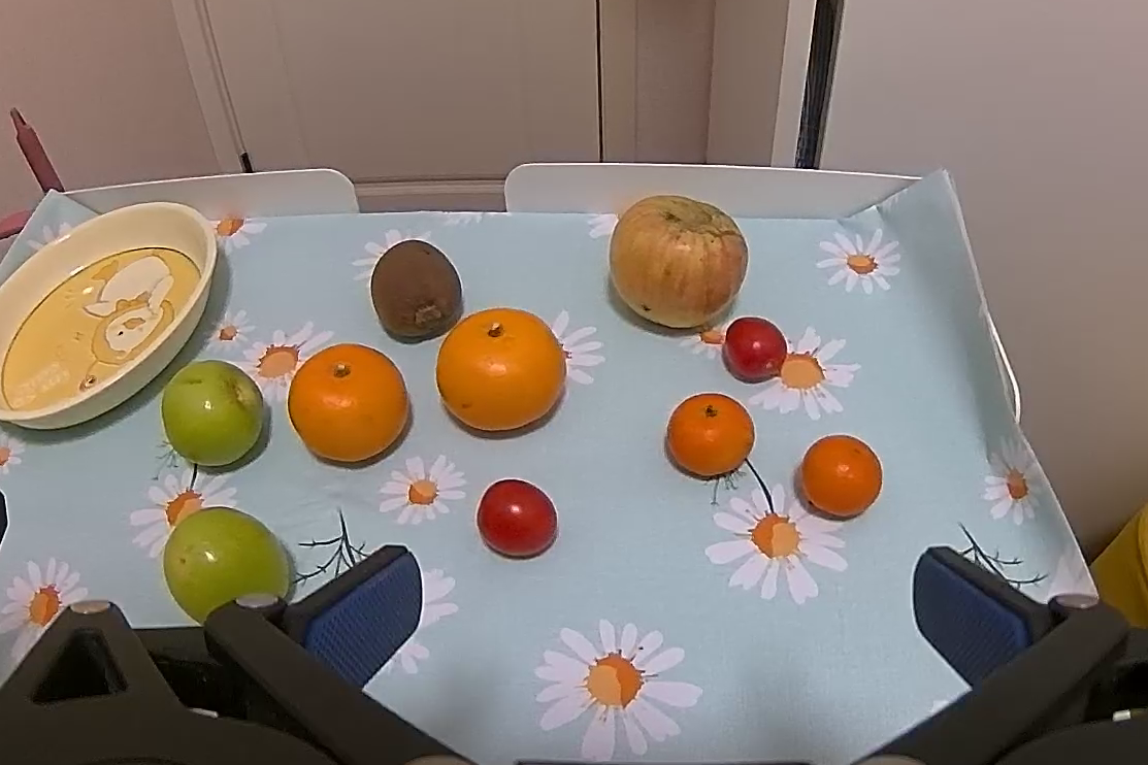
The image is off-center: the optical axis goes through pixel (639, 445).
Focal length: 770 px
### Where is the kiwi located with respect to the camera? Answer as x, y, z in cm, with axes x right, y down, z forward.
-13.1, -4.9, 39.3

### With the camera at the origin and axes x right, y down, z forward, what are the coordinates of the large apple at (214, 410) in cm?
-20.9, 1.8, 31.6

